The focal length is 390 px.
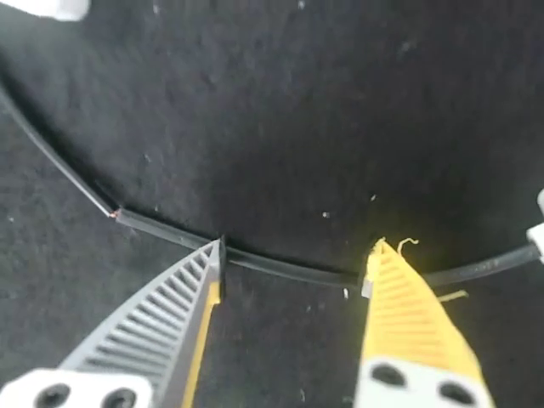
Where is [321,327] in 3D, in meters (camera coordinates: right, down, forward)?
(0.021, 0.045, 0.135)

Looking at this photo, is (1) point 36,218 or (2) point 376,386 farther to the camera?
(1) point 36,218

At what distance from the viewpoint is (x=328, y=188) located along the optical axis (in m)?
0.115

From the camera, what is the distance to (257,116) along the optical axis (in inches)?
4.18

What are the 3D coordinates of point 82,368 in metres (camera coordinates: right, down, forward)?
(-0.036, 0.033, 0.077)

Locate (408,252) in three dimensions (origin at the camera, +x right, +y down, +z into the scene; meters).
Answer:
(0.047, 0.017, 0.124)

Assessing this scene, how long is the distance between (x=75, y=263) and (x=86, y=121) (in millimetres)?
46

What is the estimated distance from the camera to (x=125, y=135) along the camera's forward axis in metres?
0.107

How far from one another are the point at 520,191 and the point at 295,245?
0.070m

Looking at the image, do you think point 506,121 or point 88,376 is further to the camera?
point 506,121

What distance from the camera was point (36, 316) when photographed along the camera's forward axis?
128mm

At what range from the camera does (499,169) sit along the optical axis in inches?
4.50

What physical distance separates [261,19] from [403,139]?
51 mm

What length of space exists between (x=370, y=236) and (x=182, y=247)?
0.059m

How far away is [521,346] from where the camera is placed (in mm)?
140

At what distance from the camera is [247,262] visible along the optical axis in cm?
12.4

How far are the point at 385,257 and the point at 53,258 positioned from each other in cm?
10.0

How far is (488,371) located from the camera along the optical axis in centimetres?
14.4

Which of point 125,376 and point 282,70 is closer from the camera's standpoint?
point 125,376

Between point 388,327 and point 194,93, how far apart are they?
7.6 cm

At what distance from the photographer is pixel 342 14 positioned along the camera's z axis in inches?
3.84
